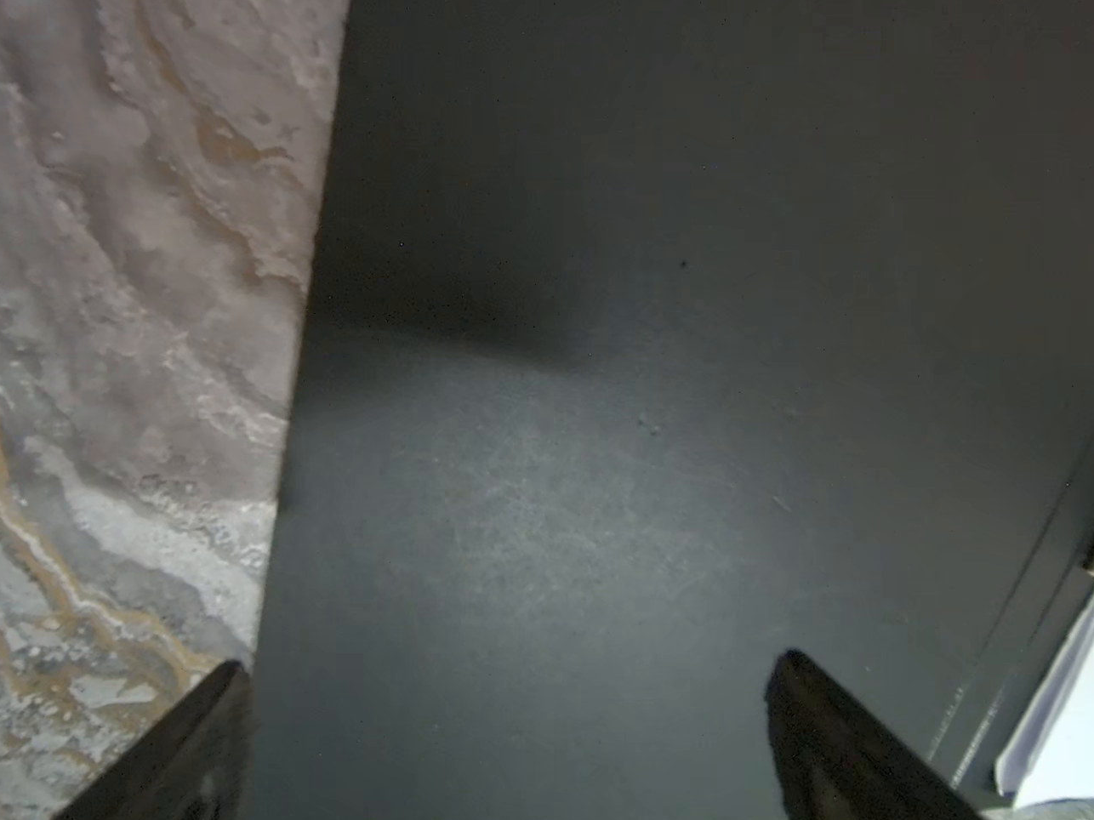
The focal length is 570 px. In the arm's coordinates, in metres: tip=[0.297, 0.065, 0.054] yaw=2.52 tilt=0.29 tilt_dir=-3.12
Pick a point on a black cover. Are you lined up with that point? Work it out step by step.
Black cover: at (682, 279)
Where the gripper would land: (459, 535)
Error right in the image ≈ 0.052 m
Error up in the image ≈ 0.056 m
Image right, in the arm's axes = (cos(yaw), sin(yaw)) = (cos(2.52), sin(2.52)) = (-0.813, 0.582)
Image up, in the arm's axes = (-sin(yaw), cos(yaw)) = (-0.582, -0.813)
Move = error right × image right + error up × image up = 0.052 × (-0.813, 0.582) + 0.056 × (-0.582, -0.813) = (-0.075, -0.015) m
Goal = tip + move = (0.297, 0.065) + (-0.075, -0.015) = (0.222, 0.050) m
Distance to move = √((-0.075)² + (-0.015)²) = 0.076 m
Lined up (within 0.02 m)? 0.076 ≥ 0.02, so no
